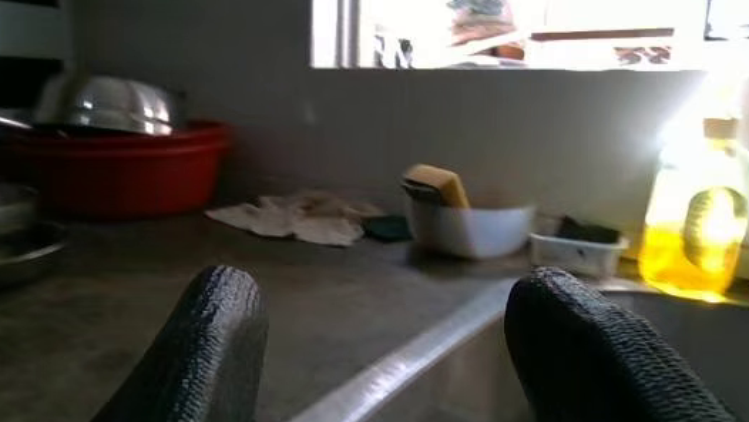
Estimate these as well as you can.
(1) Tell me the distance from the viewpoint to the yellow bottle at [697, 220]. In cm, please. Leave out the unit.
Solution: 50.0
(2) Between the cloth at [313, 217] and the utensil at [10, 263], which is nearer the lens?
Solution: utensil
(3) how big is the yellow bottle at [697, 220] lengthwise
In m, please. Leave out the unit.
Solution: 0.158
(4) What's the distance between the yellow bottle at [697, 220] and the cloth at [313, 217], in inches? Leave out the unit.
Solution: 16.7
